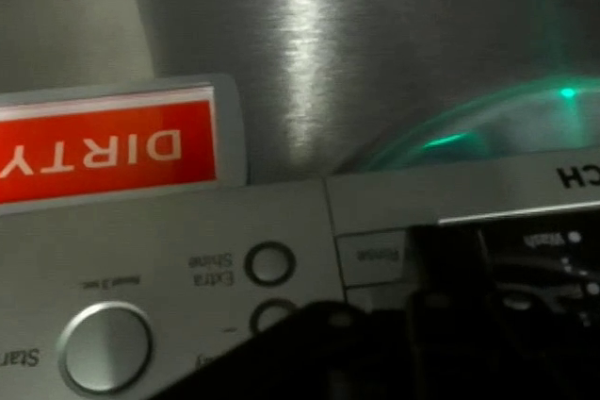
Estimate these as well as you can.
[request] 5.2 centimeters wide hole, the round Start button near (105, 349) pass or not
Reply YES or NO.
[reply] YES
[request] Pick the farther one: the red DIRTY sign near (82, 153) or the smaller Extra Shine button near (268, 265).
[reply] the red DIRTY sign
